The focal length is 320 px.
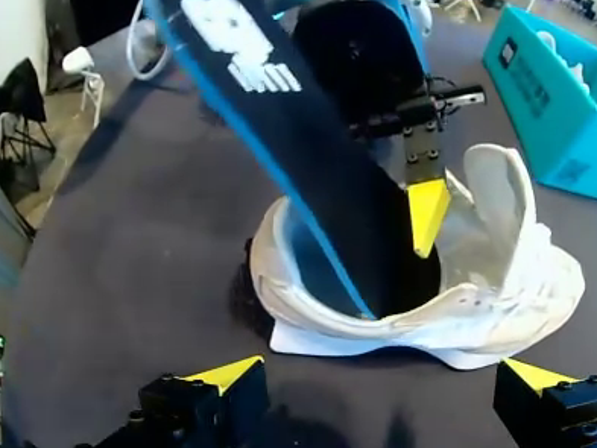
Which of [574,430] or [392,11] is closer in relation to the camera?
[574,430]

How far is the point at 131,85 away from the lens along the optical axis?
18.44 inches

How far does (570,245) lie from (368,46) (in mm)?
334

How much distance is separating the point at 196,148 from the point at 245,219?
0.418 ft

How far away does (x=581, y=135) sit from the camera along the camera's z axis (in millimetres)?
249

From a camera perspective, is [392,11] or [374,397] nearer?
[392,11]

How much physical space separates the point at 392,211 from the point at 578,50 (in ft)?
2.231

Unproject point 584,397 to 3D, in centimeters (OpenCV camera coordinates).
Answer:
(6.7, 4.3, 4.6)

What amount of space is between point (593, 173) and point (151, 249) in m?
0.535

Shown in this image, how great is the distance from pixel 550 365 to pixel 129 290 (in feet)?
1.337

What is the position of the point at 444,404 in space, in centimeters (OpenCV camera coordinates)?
(10.9, 14.6, 20.6)

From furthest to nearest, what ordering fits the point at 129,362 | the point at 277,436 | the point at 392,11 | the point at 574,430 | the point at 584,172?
the point at 584,172 → the point at 129,362 → the point at 277,436 → the point at 392,11 → the point at 574,430

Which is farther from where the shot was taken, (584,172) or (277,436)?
(584,172)

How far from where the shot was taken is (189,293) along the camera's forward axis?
27.0 centimetres

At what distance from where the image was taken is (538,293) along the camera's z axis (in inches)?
7.35

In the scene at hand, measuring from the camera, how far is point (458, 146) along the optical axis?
0.364 meters

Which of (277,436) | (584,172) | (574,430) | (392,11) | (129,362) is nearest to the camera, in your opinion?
(574,430)

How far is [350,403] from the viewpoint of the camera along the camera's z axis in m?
0.215

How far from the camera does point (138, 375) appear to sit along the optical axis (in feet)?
0.754

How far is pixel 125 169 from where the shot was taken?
357 mm

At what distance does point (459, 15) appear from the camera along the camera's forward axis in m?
2.569

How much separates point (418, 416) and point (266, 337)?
13.7 centimetres

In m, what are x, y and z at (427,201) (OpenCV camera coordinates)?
(0.066, -0.012, 0.155)
